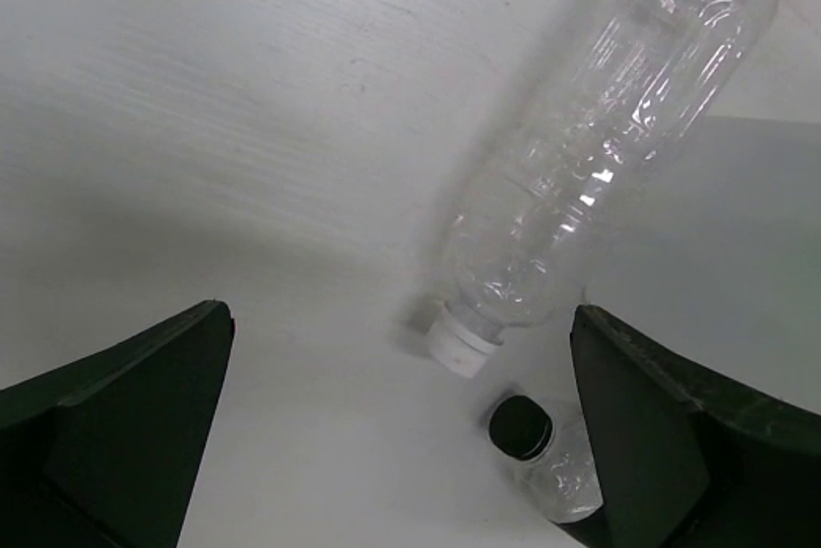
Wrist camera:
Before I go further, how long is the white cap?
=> 2.8 centimeters
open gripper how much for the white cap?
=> 1.9 centimeters
